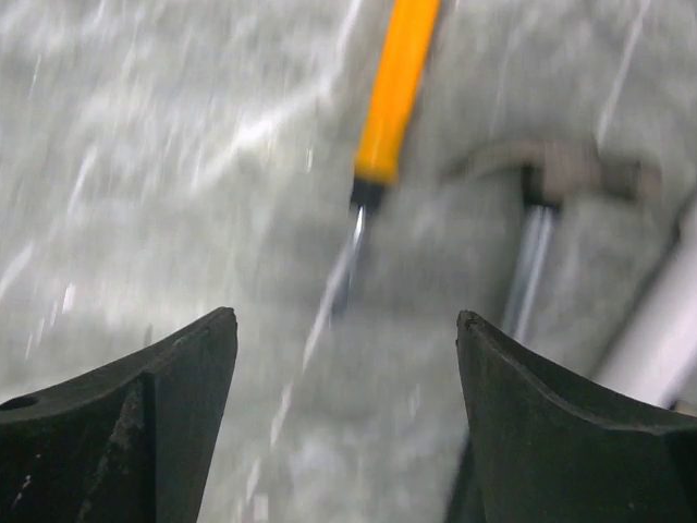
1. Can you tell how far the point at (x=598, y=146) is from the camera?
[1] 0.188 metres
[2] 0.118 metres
1
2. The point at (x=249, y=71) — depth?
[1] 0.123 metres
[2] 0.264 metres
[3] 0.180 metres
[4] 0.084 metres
3
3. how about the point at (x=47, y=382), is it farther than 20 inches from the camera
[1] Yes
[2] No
2
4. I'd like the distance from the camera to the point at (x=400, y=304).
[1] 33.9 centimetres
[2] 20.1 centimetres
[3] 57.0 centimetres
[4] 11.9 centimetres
2
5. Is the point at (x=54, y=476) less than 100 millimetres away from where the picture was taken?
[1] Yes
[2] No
1
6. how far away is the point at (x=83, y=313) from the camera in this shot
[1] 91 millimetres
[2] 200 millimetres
2
